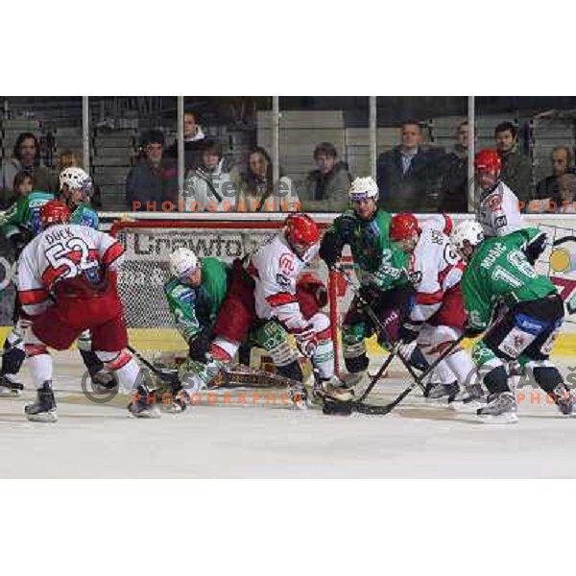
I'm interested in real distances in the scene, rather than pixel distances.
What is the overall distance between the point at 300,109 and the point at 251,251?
1.18 meters

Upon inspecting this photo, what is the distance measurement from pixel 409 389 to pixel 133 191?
14.7ft

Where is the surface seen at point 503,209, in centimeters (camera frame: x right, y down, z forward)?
(87, -32, 1495)

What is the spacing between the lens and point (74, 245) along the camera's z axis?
14.2m

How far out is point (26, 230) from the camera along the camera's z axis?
1620 cm

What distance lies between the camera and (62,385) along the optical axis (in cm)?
1700

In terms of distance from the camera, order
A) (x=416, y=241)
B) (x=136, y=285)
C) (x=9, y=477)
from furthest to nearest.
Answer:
(x=136, y=285) → (x=416, y=241) → (x=9, y=477)

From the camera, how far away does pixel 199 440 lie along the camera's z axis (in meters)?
13.9

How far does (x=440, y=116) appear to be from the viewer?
19.1 meters

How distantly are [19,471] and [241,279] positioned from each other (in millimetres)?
3097

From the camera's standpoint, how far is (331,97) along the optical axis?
19116 millimetres

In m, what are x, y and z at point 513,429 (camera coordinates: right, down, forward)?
(0.88, 0.55, 14.33)

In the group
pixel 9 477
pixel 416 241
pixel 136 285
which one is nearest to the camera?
pixel 9 477

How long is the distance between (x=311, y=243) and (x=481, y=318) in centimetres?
93

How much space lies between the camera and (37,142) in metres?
19.3

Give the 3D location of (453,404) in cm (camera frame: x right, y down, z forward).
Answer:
(69, 48, 1530)

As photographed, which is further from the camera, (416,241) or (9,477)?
(416,241)

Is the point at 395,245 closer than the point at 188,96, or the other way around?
the point at 395,245

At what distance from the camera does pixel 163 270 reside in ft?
60.4

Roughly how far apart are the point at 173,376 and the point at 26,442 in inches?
88.1

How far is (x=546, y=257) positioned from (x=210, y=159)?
1930 mm

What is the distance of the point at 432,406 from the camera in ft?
51.1
